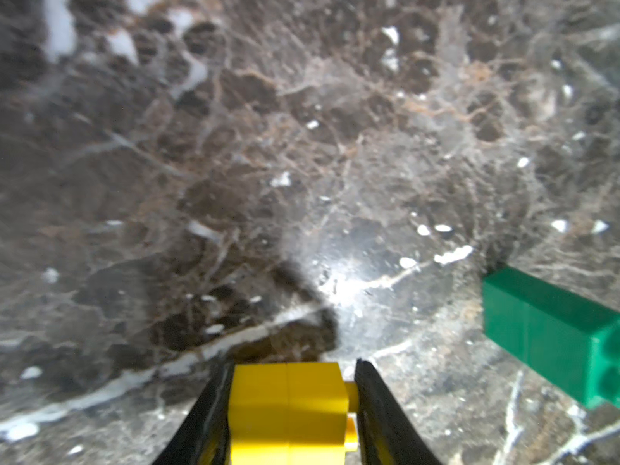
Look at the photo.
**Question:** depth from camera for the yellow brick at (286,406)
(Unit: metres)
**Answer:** 0.082 m

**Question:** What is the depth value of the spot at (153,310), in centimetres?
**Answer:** 8.0 cm

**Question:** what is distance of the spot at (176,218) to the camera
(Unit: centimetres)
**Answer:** 7.6 cm

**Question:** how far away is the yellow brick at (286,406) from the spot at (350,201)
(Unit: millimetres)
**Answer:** 66 mm

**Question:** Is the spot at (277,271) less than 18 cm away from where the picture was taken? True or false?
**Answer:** true

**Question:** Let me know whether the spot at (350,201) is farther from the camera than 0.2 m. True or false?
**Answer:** false

